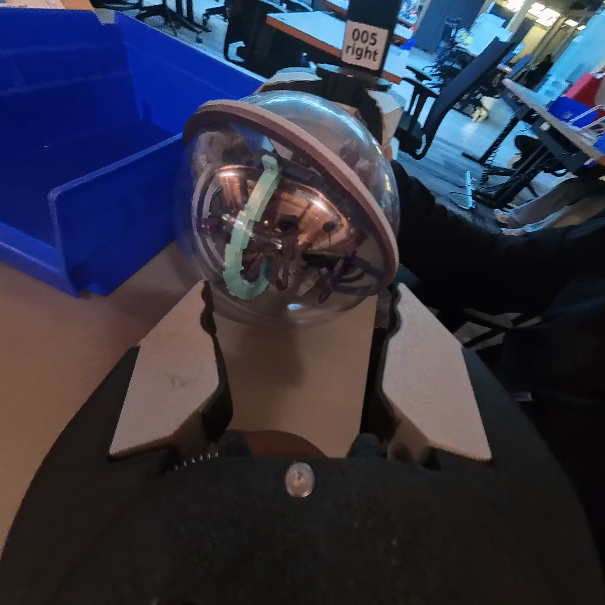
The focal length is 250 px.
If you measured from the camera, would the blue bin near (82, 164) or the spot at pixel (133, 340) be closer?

spot at pixel (133, 340)

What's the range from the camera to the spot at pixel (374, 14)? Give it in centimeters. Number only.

22.0

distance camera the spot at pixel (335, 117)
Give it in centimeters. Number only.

12.2

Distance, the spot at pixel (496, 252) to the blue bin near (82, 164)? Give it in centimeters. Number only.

52.6

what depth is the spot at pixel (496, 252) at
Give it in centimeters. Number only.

35.4

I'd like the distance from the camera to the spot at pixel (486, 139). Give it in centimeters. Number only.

424.9

